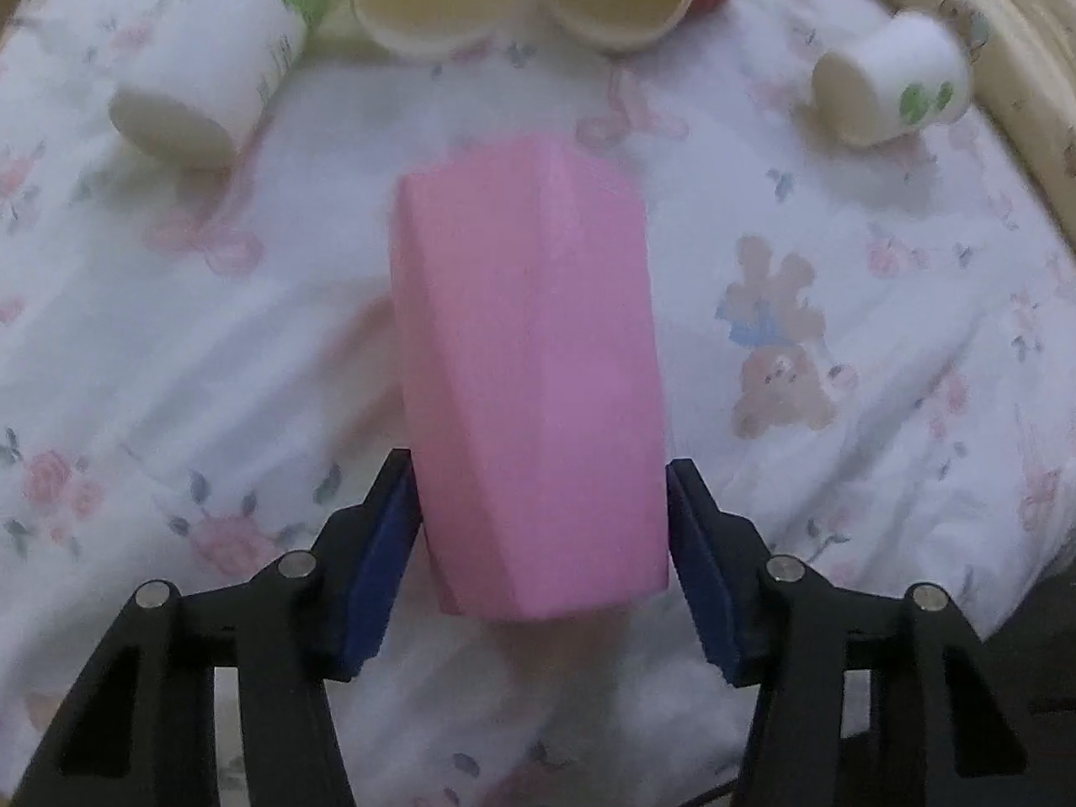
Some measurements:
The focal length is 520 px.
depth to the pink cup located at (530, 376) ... 9.6 centimetres.
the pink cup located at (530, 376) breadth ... 5.5 centimetres.
